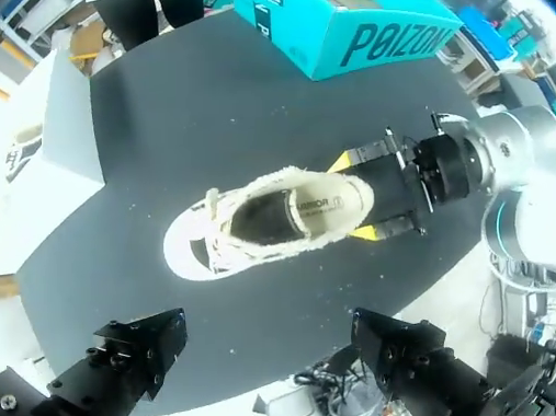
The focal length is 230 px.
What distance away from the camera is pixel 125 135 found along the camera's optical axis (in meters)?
0.307

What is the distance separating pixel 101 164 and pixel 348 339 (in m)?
0.476

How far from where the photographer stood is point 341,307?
29.1 cm

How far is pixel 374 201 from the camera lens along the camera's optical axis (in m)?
0.318

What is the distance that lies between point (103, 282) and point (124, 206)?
0.413 ft

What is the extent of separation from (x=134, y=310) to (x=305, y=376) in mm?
908

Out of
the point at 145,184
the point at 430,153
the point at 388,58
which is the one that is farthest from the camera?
the point at 388,58

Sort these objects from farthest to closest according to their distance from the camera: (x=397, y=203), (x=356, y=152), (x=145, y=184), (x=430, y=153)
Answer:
(x=397, y=203)
(x=145, y=184)
(x=356, y=152)
(x=430, y=153)

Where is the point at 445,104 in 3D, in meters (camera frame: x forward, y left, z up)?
(0.371, -0.366, 0.241)

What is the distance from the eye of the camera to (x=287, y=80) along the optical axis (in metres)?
0.341

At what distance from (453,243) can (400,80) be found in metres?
0.327

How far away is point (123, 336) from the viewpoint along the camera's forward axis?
58 millimetres

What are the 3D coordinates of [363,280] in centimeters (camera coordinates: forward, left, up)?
(29.8, -12.1, -10.0)

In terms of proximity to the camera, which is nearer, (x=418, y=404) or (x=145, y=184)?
(x=418, y=404)

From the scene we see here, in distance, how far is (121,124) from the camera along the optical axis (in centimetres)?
30.9

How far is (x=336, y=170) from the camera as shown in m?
0.279

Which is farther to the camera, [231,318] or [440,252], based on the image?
[440,252]

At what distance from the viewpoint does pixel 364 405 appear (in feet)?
2.171

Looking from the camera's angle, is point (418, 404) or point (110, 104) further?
point (110, 104)

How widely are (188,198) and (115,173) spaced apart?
5.47 inches

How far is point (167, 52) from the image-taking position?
0.339 meters

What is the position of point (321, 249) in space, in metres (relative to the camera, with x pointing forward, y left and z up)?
(0.301, -0.059, -0.054)

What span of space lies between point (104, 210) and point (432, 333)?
0.399 m
